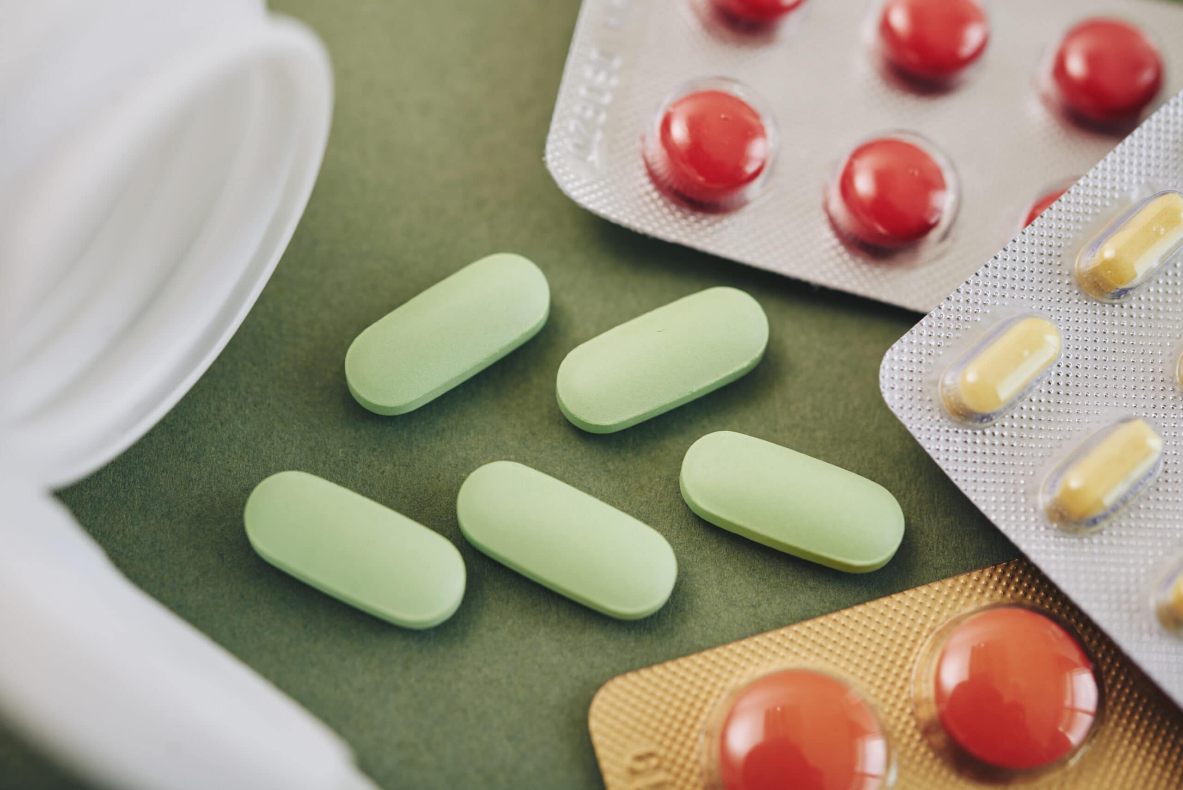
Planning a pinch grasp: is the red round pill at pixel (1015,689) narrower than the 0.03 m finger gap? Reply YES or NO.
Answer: YES
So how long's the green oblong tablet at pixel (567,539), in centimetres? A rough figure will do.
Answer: 2 cm
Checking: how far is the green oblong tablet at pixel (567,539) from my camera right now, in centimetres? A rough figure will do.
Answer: 9 cm
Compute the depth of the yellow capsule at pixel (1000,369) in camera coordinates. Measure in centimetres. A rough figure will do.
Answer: 9 cm
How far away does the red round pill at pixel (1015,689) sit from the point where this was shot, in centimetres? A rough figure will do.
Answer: 9 cm
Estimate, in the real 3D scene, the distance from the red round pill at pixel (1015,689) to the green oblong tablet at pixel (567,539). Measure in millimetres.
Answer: 36 mm
